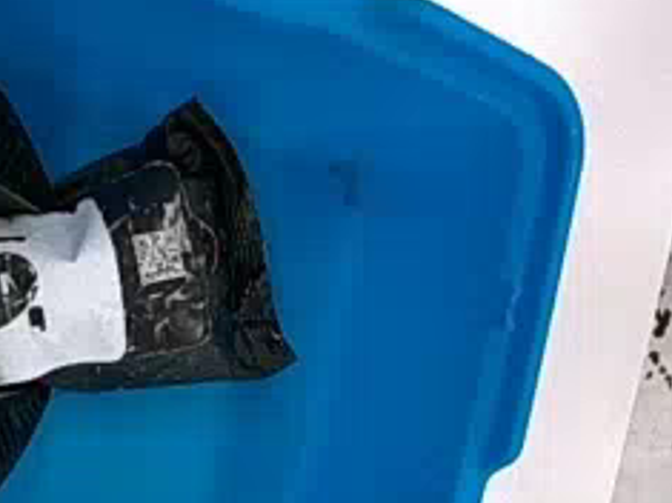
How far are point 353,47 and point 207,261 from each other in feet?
0.228

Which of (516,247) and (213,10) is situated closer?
(213,10)

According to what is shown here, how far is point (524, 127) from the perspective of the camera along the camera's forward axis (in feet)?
0.630

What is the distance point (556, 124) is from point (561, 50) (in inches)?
5.02

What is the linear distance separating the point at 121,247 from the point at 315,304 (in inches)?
3.70

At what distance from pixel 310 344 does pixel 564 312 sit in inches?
5.75

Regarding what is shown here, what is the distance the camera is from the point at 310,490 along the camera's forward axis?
9.21 inches

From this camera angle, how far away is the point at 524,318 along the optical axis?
0.648ft

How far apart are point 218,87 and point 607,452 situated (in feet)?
0.962

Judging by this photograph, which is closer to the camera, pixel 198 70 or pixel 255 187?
pixel 198 70

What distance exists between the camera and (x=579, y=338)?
1.069 feet

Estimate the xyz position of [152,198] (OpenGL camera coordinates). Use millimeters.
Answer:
(-50, 14, -163)

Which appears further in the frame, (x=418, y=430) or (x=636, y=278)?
(x=636, y=278)

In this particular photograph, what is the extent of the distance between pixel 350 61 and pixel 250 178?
0.227 ft

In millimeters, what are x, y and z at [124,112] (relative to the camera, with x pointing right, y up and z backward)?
(-69, 45, -195)

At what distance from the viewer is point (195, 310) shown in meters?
0.172

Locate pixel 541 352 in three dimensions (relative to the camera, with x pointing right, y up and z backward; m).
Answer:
(0.062, -0.032, -0.199)

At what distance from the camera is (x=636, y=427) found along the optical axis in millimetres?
1690

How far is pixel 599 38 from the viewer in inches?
12.37

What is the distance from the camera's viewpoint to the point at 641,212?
345 mm

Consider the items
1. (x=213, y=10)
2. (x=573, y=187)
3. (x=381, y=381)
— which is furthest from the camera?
(x=381, y=381)

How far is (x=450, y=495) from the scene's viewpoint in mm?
196

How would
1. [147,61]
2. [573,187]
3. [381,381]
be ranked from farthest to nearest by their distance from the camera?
[381,381]
[573,187]
[147,61]
